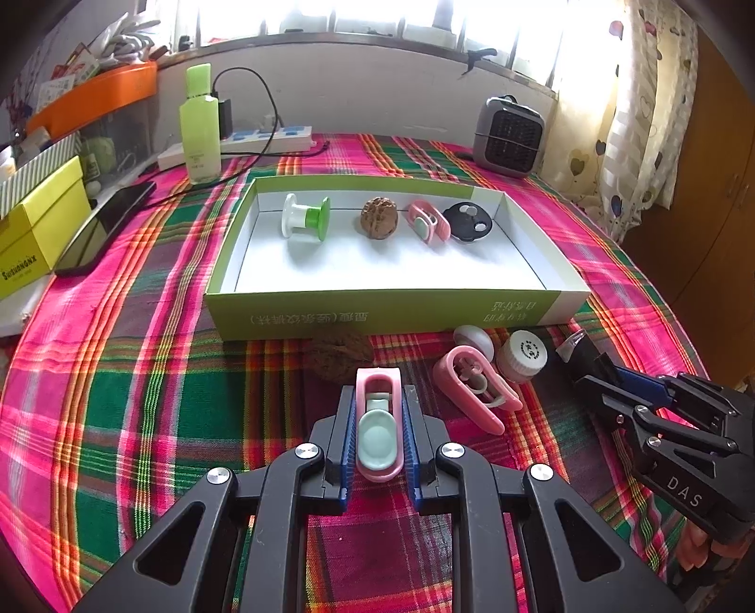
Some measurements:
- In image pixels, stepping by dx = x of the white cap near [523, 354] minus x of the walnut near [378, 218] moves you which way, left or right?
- right
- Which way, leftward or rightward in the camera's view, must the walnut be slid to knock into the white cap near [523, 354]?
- rightward
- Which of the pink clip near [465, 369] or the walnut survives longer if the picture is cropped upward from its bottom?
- the walnut
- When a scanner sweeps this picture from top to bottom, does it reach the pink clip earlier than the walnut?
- no
